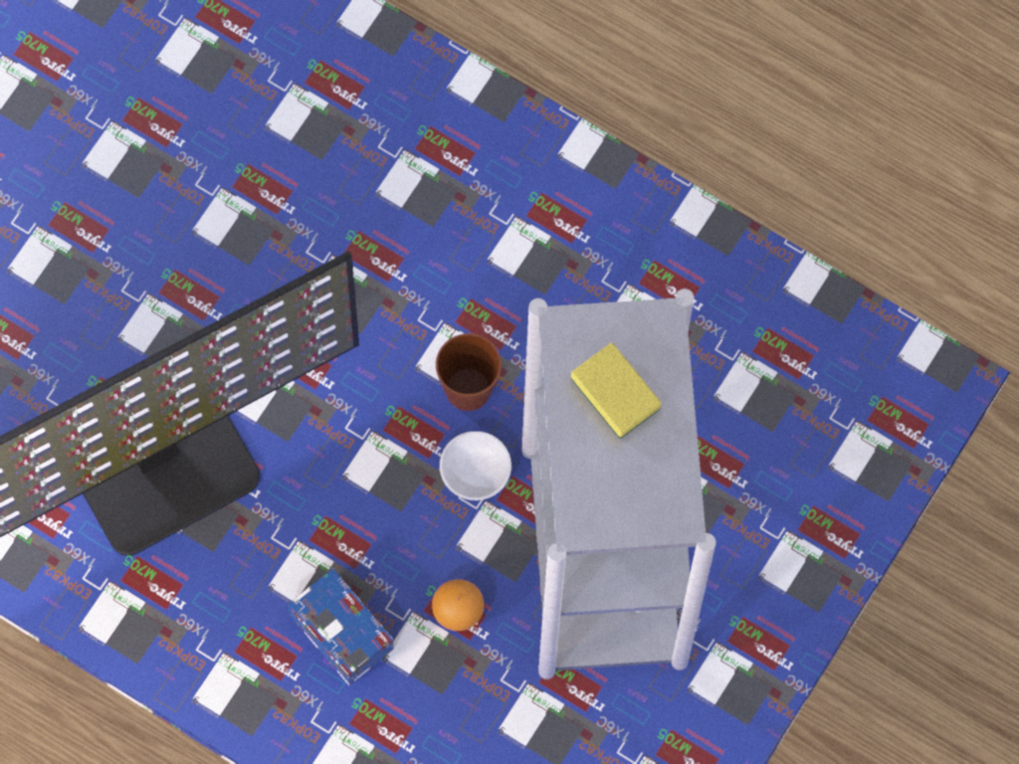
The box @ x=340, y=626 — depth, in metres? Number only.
5.30
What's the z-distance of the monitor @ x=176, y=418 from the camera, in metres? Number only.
5.23
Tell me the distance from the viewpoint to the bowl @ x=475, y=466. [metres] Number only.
5.43
